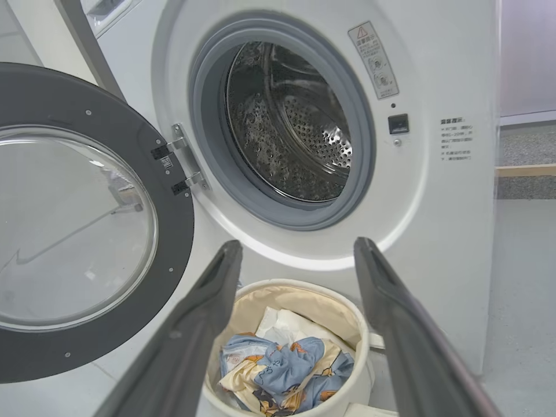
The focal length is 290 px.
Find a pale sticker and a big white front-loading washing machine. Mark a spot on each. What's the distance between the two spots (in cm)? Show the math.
Pale sticker: at (374, 61), depth ≈ 30.5 cm
Big white front-loading washing machine: at (450, 231), depth ≈ 34.8 cm
Gap in the image plane ≈ 21.5 cm
Depth gap = 34.8 - 30.5 = 4.3 cm
Total distance = √(gap in the image plane² + depth gap²) = √(21.5² + 4.3²) = 21.9 cm
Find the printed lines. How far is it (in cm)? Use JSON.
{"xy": [456, 139], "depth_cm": 29.0}
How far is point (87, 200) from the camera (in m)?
0.434
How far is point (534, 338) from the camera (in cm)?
51.7
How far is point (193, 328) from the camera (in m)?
0.071
